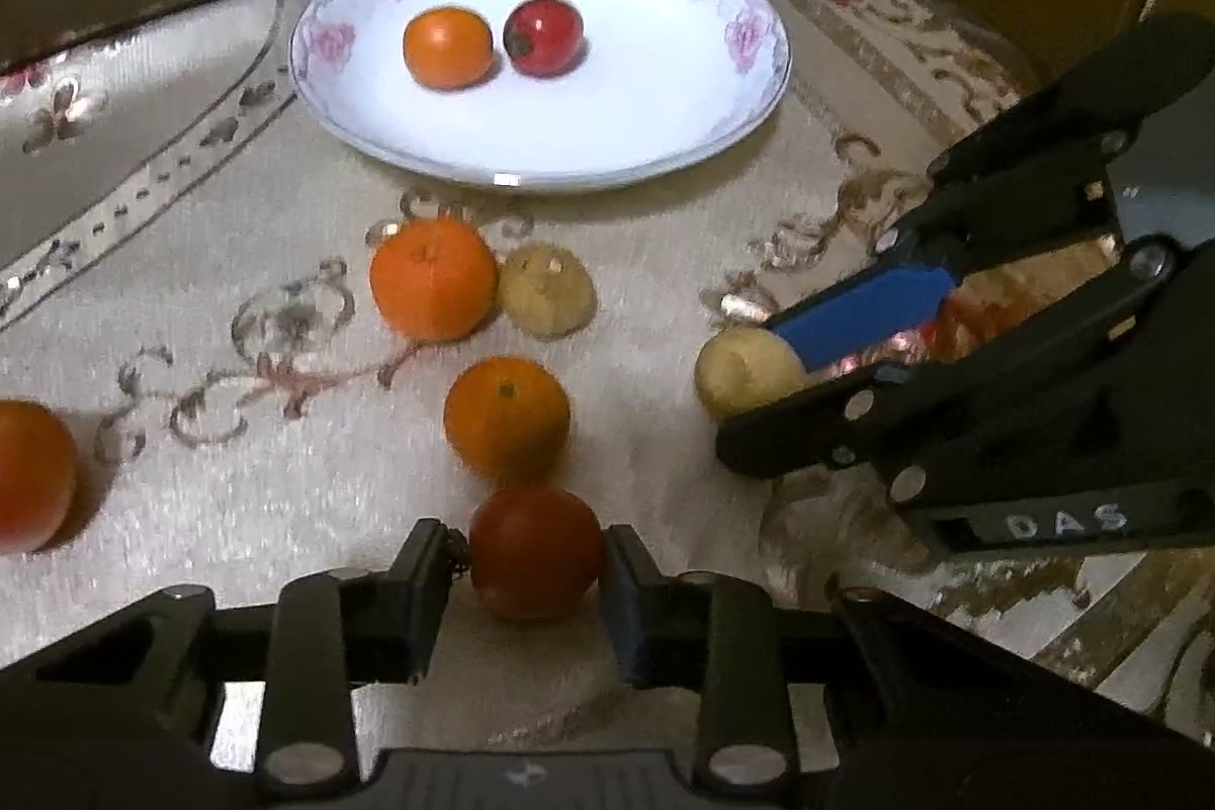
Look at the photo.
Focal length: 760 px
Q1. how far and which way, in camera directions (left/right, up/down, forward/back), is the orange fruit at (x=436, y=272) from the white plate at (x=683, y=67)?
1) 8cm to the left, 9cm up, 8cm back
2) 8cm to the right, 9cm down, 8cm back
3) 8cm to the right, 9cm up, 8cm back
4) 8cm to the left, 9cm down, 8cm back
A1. 4) 8cm to the left, 9cm down, 8cm back

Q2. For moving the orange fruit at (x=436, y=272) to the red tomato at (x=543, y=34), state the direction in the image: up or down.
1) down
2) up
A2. 2) up

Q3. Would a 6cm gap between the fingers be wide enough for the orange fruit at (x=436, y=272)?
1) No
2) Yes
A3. 2) Yes

